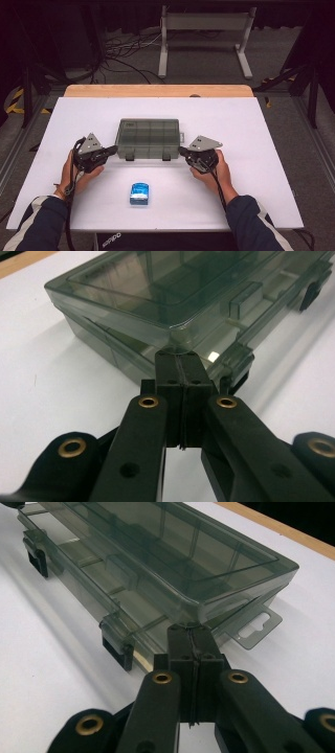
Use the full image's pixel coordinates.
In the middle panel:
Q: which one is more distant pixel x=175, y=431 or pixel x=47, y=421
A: pixel x=47, y=421
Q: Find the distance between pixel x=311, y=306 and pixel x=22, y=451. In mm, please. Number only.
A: 248
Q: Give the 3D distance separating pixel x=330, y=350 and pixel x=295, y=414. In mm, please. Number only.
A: 66
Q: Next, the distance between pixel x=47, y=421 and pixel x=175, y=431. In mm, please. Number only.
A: 102
